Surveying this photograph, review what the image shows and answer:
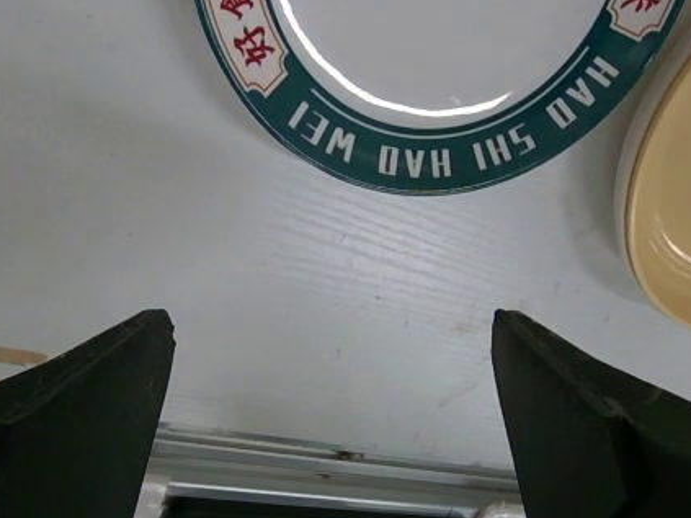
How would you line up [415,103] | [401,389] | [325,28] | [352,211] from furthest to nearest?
[401,389]
[352,211]
[415,103]
[325,28]

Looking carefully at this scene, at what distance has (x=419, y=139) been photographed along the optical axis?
24.6cm

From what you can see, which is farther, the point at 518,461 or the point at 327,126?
the point at 327,126

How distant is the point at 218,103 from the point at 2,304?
12.1 cm

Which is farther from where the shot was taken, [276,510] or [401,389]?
[276,510]

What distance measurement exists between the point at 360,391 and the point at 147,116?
17.4 cm

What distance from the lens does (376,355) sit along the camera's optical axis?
1.052 feet

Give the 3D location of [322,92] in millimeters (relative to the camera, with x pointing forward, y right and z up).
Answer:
(228, -8, 60)

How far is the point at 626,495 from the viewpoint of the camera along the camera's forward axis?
75mm

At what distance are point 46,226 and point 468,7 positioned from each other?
17.9cm

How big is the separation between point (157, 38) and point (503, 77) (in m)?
0.13

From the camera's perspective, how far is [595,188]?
0.30 m

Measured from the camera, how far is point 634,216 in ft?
0.90

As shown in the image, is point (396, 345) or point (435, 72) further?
point (396, 345)

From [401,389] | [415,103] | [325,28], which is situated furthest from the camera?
[401,389]

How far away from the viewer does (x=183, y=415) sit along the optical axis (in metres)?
0.31

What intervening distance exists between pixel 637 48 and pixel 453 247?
0.367ft

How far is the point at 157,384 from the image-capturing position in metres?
0.14

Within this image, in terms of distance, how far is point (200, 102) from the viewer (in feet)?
0.77

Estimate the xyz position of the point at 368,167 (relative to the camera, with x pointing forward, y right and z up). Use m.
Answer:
(0.241, 0.009, 0.034)

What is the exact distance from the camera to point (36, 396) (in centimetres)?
9.2

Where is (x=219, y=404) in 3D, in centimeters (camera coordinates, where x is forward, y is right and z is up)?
(31.3, -6.1, -7.1)

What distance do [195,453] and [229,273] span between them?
112 mm
